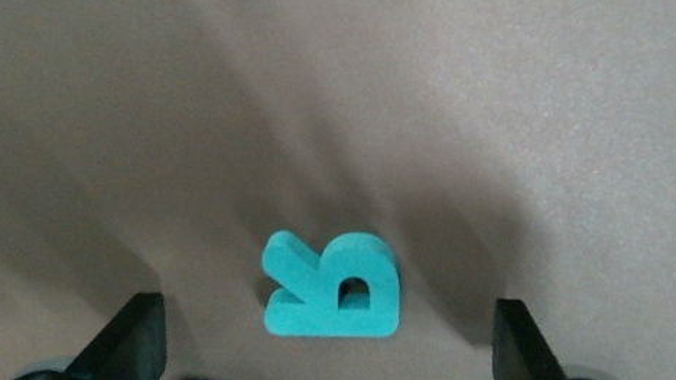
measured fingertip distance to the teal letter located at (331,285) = 32 mm
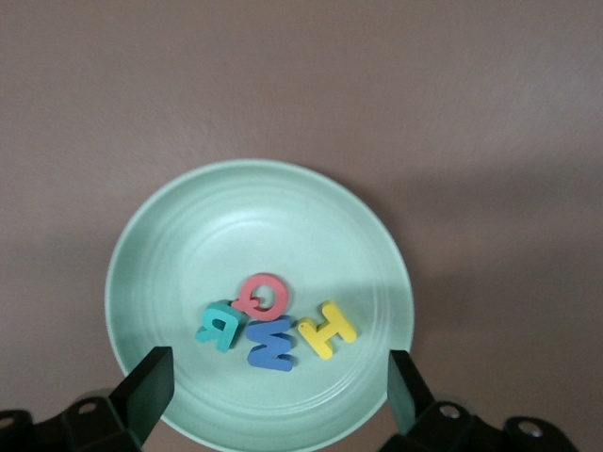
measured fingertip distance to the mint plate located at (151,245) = 136 mm
